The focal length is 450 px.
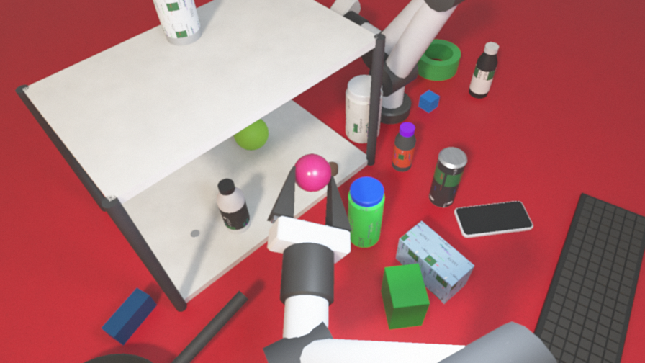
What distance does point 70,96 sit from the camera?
0.70 metres

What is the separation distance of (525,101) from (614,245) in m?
0.42

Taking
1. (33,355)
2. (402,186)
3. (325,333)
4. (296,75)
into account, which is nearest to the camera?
(325,333)

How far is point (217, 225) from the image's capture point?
2.990ft

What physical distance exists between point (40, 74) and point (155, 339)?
900mm

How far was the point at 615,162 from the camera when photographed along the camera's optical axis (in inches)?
39.26

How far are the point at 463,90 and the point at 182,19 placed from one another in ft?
2.39

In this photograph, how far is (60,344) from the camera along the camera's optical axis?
0.79 meters

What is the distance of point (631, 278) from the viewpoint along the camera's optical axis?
2.651 ft

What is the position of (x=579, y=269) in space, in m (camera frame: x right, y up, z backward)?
(0.468, -0.159, -0.822)

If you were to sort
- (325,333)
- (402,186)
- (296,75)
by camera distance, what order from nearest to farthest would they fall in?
(325,333) < (296,75) < (402,186)

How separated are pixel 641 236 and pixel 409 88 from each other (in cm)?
60.6

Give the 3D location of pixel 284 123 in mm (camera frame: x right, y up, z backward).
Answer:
(-91, 140, -1088)

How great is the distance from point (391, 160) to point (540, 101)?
430 millimetres

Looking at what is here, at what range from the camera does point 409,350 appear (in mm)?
410

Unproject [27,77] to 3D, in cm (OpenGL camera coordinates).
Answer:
(-82.2, 29.0, -125.8)

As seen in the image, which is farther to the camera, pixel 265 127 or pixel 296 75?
pixel 265 127

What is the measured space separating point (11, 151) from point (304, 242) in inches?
35.39

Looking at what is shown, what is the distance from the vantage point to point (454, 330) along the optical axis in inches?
30.58

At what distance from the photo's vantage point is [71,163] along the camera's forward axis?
83.9 cm

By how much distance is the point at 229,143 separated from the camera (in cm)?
105.2

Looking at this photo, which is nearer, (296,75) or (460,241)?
(296,75)
